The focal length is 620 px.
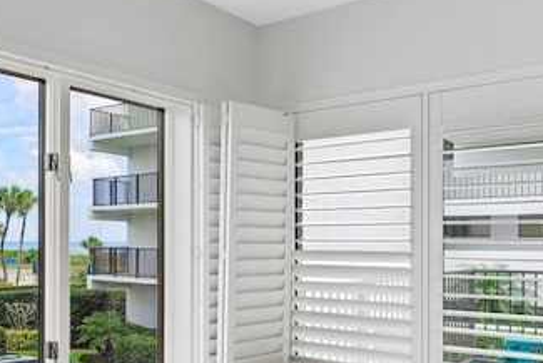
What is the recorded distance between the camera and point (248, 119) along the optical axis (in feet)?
9.96

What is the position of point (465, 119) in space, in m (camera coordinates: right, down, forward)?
(0.83, -0.26, 2.91)

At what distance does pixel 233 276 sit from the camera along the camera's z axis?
2.91 m

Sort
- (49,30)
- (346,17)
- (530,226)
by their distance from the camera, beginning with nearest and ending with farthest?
1. (49,30)
2. (530,226)
3. (346,17)

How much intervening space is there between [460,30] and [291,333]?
5.35 feet

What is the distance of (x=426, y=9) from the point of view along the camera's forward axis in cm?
304

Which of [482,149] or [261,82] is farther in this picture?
[261,82]

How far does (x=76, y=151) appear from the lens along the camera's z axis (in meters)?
2.46

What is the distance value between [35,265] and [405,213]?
1.68 metres

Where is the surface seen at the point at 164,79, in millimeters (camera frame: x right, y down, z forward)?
(-487, -459, 2814)

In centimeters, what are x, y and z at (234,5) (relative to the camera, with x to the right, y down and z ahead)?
(-19, -87, 318)

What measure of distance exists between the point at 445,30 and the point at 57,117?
176 centimetres

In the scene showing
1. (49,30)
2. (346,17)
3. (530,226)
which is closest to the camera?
(49,30)

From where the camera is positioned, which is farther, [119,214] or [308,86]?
[308,86]

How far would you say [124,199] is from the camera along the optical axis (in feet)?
9.01

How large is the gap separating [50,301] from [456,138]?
1878 millimetres

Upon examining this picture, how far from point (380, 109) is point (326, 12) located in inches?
23.1

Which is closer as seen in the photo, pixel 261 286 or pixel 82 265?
pixel 82 265

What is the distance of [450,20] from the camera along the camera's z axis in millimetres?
2986

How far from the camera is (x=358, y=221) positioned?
3.12m

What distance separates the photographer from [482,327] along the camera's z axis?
278 cm

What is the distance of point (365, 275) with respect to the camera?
307cm

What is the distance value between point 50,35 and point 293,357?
6.48 ft
